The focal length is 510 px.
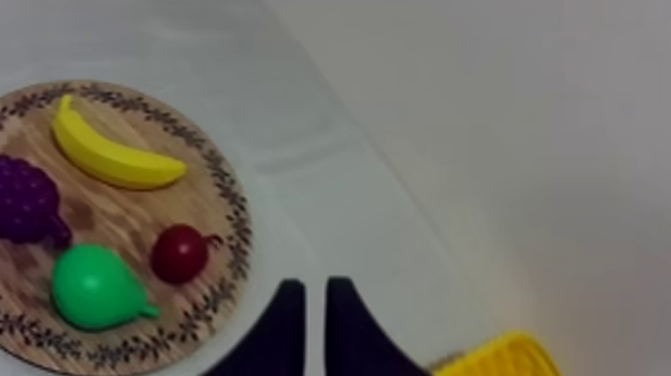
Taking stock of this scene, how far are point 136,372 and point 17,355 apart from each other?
9.5 cm

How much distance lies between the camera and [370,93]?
0.692m

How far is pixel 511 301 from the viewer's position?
0.615 m

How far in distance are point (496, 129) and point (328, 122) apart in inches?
8.59

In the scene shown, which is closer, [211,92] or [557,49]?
[557,49]

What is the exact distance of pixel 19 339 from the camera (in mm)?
314

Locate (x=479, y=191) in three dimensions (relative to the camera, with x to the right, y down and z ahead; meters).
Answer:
(0.180, 0.004, 0.623)

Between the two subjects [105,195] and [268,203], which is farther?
[268,203]

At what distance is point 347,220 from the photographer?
0.583 m

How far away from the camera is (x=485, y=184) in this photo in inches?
24.20

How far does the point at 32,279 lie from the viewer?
0.352 m

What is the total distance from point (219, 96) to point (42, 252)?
29.1 centimetres

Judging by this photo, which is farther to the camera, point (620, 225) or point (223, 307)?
point (620, 225)

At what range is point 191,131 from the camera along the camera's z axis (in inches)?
20.46

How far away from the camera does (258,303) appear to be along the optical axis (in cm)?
46.0

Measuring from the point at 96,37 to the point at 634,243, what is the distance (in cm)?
67.1

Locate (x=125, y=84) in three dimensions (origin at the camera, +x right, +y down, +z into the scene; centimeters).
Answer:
(-23.3, -11.6, 52.4)

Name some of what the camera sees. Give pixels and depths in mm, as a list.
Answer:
- banana [114, 153]: 424 mm
